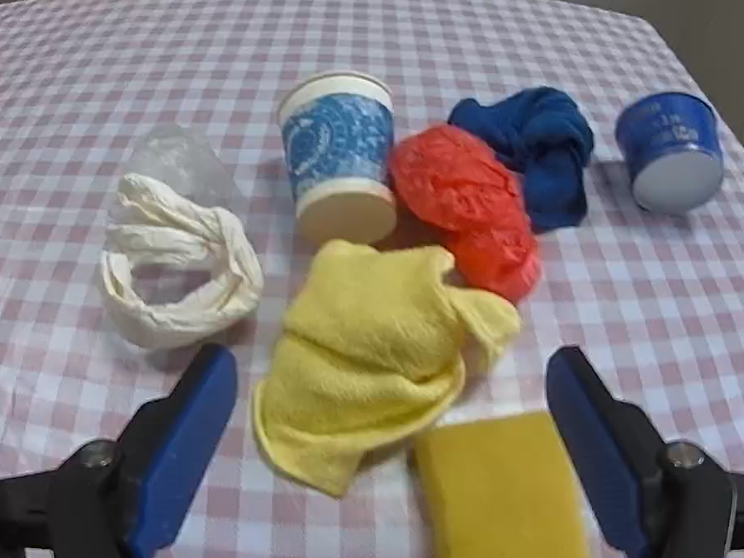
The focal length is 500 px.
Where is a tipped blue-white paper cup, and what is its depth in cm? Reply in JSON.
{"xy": [338, 167], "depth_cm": 24.0}
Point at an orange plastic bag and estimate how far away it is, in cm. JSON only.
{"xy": [470, 207], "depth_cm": 23.5}
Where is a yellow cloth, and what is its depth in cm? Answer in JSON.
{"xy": [375, 361], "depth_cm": 19.5}
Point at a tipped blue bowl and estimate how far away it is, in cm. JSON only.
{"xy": [673, 149], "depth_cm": 26.7}
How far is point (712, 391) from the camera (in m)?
0.22
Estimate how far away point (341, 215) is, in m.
0.24
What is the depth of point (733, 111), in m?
1.45
